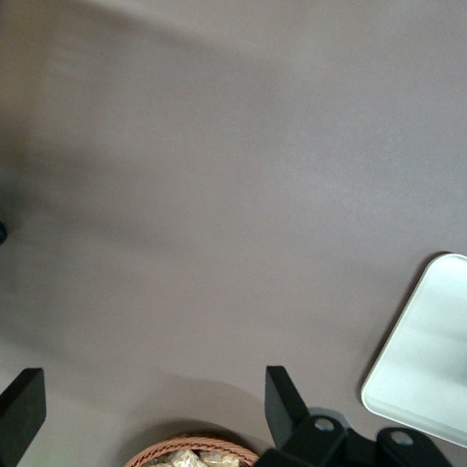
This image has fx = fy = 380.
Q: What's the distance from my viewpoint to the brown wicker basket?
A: Around 21.3 inches.
